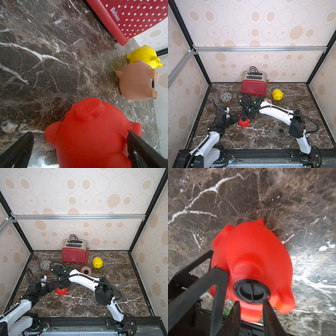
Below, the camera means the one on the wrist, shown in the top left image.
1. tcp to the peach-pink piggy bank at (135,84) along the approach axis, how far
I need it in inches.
Measured along the approach axis, the fingertips are short of the peach-pink piggy bank at (135,84) by 7.0 inches.
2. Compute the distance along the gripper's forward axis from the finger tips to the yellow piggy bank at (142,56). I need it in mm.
The yellow piggy bank at (142,56) lies ahead of the gripper tips, along the gripper axis, by 329 millimetres.
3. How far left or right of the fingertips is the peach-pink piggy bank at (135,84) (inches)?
The left/right displacement of the peach-pink piggy bank at (135,84) relative to the tool tip is 6.3 inches right.
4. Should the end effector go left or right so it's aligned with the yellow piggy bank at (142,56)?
To center on the yellow piggy bank at (142,56), the arm must translate right.
